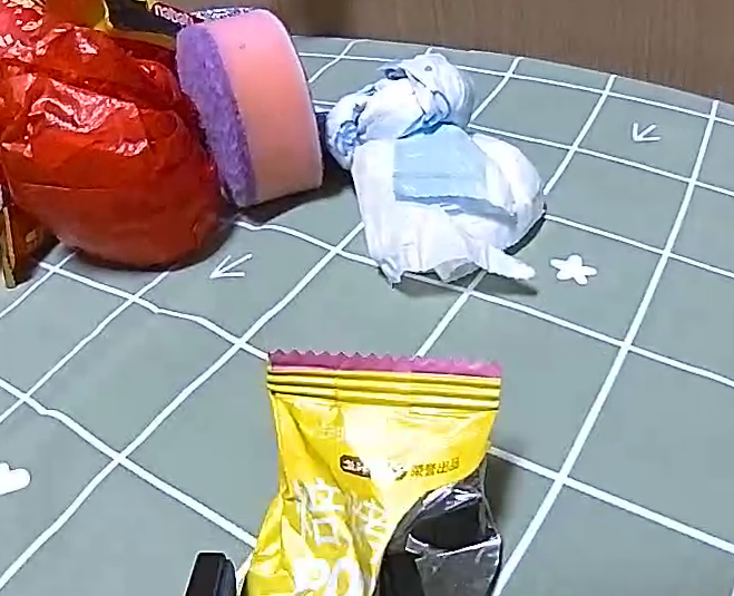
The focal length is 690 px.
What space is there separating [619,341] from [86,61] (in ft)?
0.593

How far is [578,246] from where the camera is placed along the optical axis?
215 millimetres

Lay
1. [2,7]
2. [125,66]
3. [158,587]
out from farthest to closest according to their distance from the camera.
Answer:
[2,7] > [125,66] > [158,587]

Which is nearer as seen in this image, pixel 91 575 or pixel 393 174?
pixel 91 575

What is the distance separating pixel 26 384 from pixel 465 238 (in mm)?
140

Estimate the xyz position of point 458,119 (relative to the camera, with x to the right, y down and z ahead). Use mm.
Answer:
(32, -62, 232)

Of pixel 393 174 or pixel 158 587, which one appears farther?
pixel 393 174

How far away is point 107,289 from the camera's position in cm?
22.4

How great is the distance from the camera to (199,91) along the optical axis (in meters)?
0.224

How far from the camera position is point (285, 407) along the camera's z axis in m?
0.127

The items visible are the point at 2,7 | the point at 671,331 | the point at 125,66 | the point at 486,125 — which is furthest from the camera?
the point at 2,7

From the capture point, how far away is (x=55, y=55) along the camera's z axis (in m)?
0.195

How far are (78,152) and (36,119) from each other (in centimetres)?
1.9

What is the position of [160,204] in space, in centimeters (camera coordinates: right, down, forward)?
(-6.4, -3.1, 20.8)

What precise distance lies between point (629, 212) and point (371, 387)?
0.146 metres

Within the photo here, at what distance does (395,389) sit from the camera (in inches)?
4.89

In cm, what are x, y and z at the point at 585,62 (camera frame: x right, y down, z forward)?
(11.0, -12.0, 31.8)

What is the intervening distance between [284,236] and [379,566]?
0.147 metres

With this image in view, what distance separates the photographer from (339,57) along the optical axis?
35.6 cm

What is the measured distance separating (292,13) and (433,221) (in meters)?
0.256

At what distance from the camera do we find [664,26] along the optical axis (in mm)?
285

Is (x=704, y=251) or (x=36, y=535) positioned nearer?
(x=36, y=535)

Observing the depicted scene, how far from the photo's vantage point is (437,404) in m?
0.123
